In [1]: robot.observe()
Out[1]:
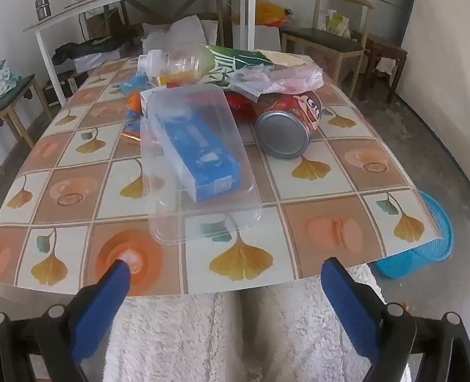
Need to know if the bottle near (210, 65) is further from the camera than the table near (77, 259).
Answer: yep
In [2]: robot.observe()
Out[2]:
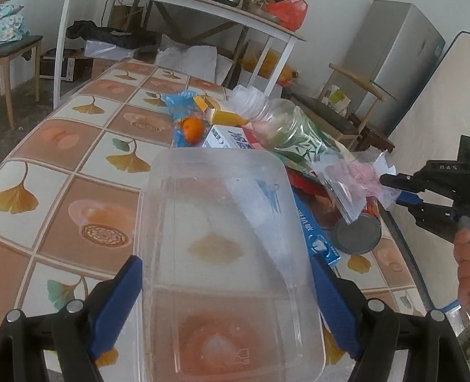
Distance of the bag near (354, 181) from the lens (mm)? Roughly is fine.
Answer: 248 millimetres
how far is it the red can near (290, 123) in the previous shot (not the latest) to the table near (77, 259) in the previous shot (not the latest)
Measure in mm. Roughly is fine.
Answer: 263 millimetres
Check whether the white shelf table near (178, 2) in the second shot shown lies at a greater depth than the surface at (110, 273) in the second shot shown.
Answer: yep
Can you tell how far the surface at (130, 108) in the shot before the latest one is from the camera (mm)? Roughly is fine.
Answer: 355 millimetres
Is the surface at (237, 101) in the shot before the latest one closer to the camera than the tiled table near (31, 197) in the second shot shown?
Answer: nope
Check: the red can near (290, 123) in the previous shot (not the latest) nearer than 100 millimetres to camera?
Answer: nope
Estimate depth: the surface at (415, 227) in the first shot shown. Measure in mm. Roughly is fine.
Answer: 217 millimetres
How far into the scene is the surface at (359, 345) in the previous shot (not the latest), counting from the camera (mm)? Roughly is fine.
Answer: 64 millimetres
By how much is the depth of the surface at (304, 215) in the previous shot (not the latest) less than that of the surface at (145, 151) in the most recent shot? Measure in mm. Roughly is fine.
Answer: 53 millimetres
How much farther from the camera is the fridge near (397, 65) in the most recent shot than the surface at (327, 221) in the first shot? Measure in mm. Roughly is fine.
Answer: 1267 millimetres
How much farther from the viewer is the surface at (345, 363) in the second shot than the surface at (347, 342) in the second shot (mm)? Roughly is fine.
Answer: 98 millimetres
